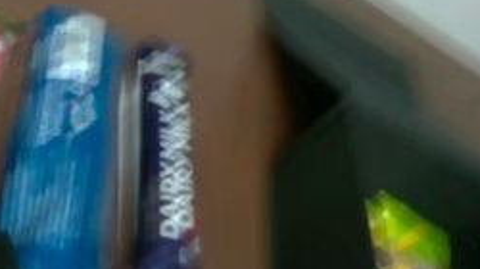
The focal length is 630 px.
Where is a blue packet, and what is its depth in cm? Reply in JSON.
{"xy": [54, 206], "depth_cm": 23.4}
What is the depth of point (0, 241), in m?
0.092
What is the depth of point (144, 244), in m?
0.279
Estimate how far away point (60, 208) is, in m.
0.235
